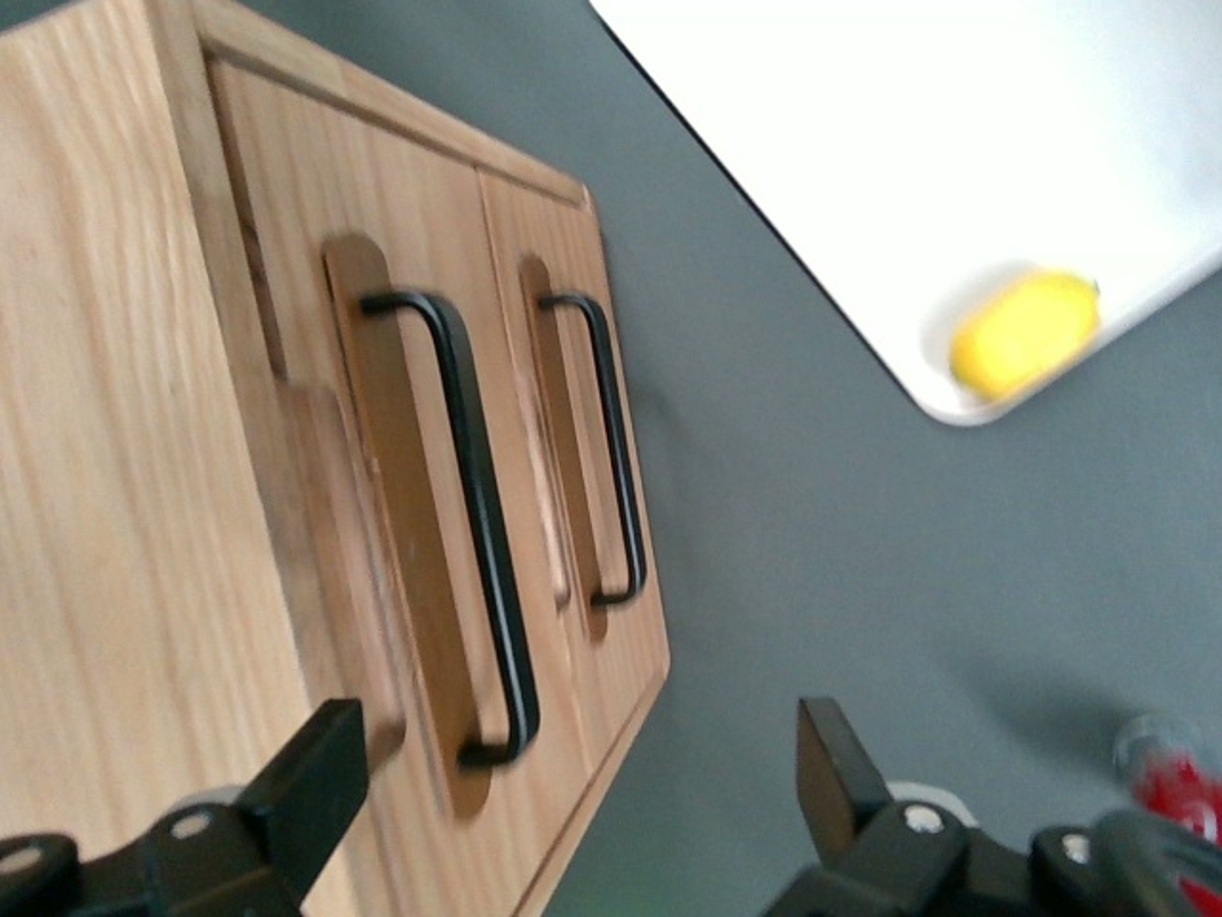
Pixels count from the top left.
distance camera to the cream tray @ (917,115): 42.1 cm
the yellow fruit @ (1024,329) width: 5.2 cm
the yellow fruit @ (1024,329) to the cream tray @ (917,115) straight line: 14.1 cm
